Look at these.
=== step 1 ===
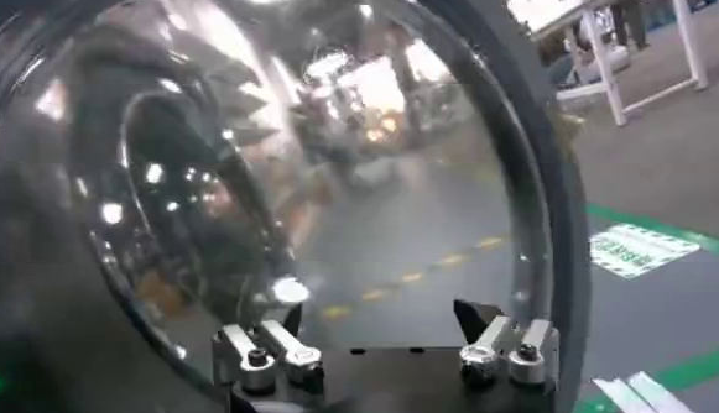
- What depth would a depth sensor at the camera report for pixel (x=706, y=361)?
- 0.741 metres
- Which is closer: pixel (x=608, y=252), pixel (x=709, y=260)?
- Pixel (x=709, y=260)
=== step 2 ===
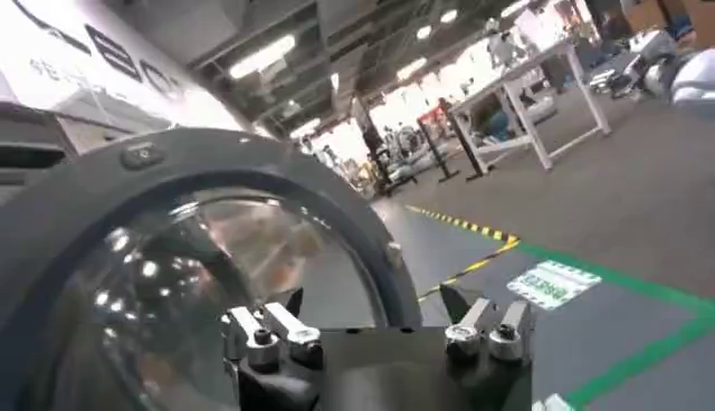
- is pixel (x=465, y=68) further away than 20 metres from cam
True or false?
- False
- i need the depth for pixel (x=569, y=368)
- 0.936 metres
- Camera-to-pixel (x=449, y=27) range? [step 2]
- 6.837 metres
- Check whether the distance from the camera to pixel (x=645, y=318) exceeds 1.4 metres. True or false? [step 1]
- False
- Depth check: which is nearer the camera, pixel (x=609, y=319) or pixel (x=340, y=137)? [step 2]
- Pixel (x=609, y=319)
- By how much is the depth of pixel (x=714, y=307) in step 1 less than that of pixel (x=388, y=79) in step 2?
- 5.925 metres
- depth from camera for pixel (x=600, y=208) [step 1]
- 1.660 metres
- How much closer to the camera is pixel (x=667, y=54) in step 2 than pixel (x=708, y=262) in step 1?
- 0.294 metres
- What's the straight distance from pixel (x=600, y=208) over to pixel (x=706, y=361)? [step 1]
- 1.022 metres
